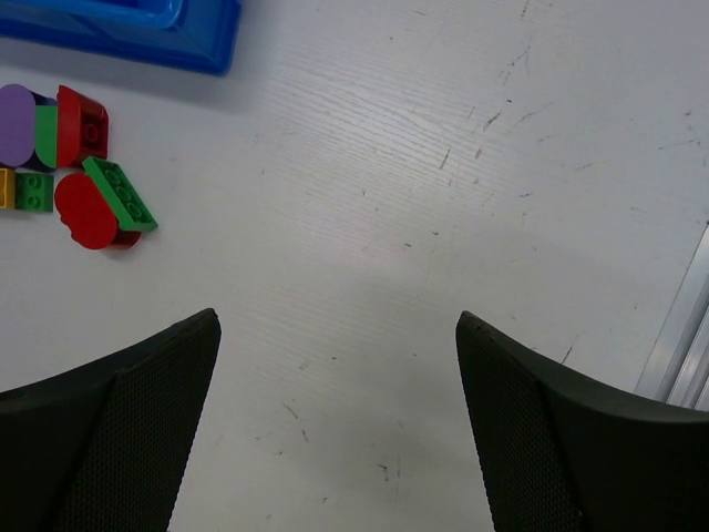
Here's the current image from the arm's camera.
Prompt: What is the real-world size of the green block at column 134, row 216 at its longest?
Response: 6.7 centimeters

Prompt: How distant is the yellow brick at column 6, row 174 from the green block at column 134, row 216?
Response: 11.4 centimeters

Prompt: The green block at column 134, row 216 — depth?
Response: 33.3 centimeters

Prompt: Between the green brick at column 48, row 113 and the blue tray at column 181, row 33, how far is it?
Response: 14.0 centimeters

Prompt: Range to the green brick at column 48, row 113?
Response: 33.1 centimeters

